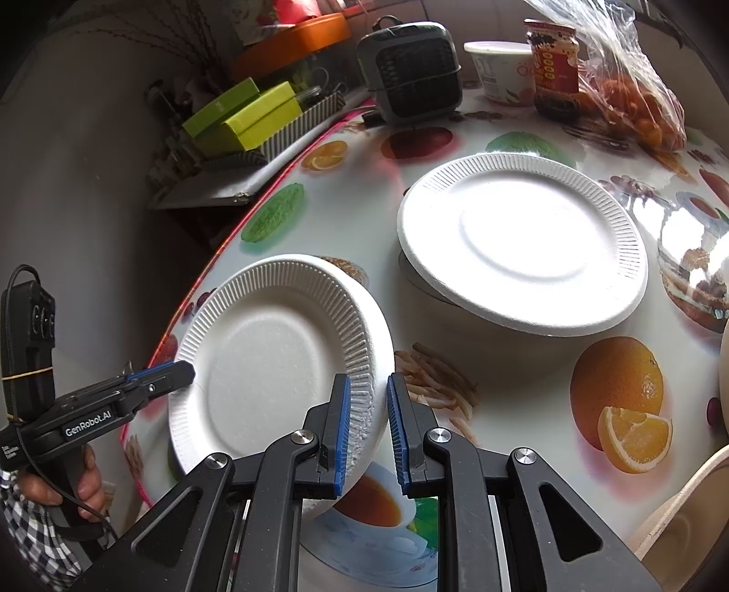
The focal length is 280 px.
Length of the straight line joining the white ribbed foam plate located at column 273, row 364 and the point at column 489, row 328?
The point at column 489, row 328 lies at a distance from the white ribbed foam plate located at column 273, row 364 of about 0.132 m.
Depth estimate for the fruit-print table located at column 524, row 364, please.
Relative to the camera, the fruit-print table located at column 524, row 364 sits at a depth of 0.125 m.
I'd like to know the distance between the point at column 482, row 105 and the fruit-print table located at column 524, row 364.
distance from the point at column 482, row 105 to the fruit-print table located at column 524, row 364 is roughly 0.360 m
How far would I have to move to get from the point at column 363, row 315 to the point at column 376, row 284 in a straight line?
Measured in 3D, the distance from the point at column 363, row 315 to the point at column 376, row 284 is 0.048 m.
what depth is the white ribbed foam plate located at column 273, row 364 at
The z-distance from the camera to the white ribbed foam plate located at column 273, row 364 is 0.171 m.
How far is the point at column 489, row 328 from where the picture was taken?
The camera is separated from the point at column 489, row 328 by 0.142 m.
